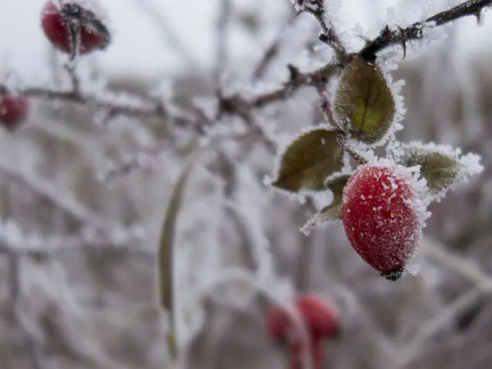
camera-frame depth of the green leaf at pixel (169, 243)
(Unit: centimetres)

15.0 centimetres

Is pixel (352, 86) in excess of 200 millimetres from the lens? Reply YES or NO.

NO

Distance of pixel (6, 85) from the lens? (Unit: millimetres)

133 millimetres

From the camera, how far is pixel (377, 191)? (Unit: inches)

4.0 inches

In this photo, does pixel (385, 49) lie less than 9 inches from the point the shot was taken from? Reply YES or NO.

YES

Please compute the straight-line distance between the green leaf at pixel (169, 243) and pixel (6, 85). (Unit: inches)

1.7 inches

